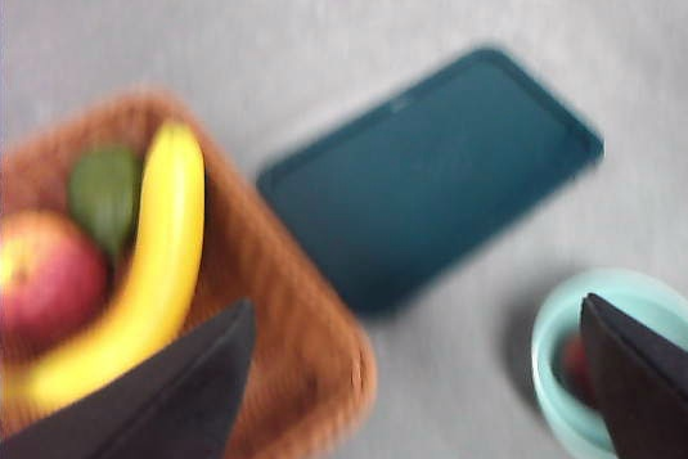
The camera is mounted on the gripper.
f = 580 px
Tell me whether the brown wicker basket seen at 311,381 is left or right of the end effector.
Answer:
Left.
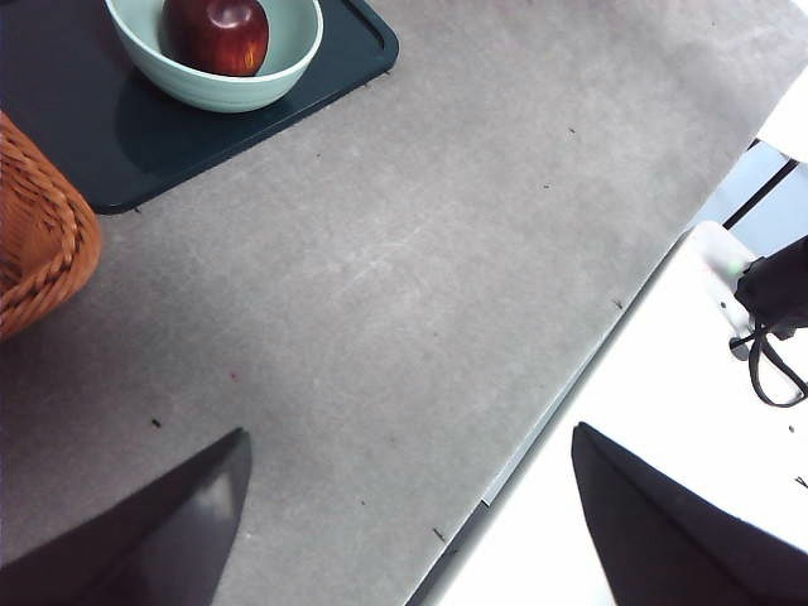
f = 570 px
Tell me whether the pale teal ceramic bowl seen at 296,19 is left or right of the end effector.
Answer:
Left.
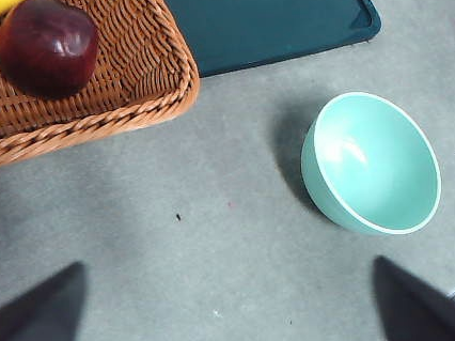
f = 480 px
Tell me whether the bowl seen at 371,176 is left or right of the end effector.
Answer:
Right.
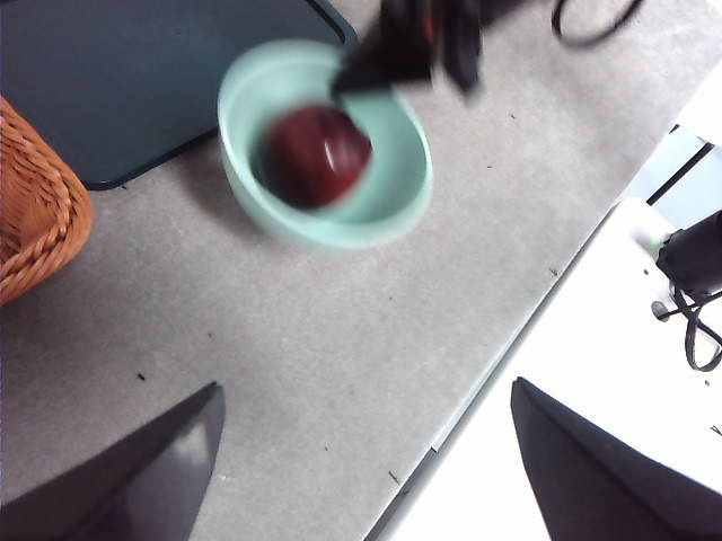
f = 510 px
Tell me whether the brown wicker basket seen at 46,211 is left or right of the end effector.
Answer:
Left.
